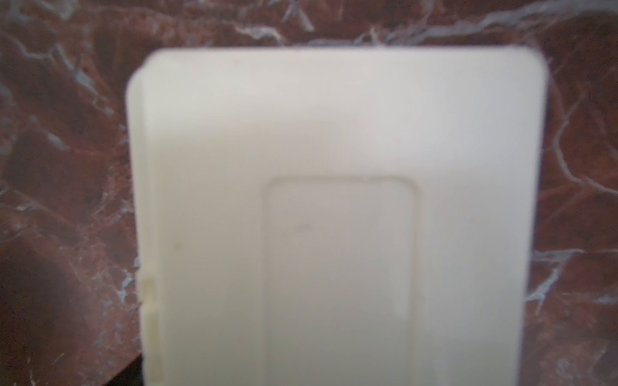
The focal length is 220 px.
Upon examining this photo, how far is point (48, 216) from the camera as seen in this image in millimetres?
91

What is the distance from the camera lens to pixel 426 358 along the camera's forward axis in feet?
0.248

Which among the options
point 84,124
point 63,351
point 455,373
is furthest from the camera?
point 63,351

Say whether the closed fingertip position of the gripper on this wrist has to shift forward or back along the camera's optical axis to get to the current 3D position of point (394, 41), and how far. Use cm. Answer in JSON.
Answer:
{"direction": "back", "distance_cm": 1.9}

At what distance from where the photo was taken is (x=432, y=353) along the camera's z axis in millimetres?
72

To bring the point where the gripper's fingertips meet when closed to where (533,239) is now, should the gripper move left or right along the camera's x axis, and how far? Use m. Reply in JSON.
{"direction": "right", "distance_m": 0.101}

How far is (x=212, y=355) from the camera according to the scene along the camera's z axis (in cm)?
6.9

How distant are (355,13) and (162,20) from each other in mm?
66

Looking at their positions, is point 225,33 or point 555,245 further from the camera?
point 555,245

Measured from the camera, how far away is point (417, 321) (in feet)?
0.218

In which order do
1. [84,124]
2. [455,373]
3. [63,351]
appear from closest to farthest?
[455,373]
[84,124]
[63,351]

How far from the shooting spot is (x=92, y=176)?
8.7 centimetres

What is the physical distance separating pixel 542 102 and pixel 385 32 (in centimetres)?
6.5

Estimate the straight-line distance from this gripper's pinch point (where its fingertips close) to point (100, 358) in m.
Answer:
0.108

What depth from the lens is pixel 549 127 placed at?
84 mm

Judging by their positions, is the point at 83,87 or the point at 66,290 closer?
the point at 83,87

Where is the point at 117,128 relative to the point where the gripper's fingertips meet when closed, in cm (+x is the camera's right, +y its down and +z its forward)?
(-7.1, -7.4, -1.3)

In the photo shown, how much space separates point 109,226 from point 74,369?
8.2cm

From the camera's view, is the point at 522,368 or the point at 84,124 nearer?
the point at 84,124

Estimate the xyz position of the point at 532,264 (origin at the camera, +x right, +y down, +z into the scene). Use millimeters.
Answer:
(105, 30, 98)

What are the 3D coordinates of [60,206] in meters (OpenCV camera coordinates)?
(-0.100, 0.004, 0.090)

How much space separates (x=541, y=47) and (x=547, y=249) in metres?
0.078

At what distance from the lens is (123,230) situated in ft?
0.304

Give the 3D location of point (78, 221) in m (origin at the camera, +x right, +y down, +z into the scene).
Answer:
(-0.094, 0.010, 0.091)

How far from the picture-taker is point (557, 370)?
114 mm

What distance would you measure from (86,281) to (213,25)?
0.117 m

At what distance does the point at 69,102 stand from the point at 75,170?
0.079ft
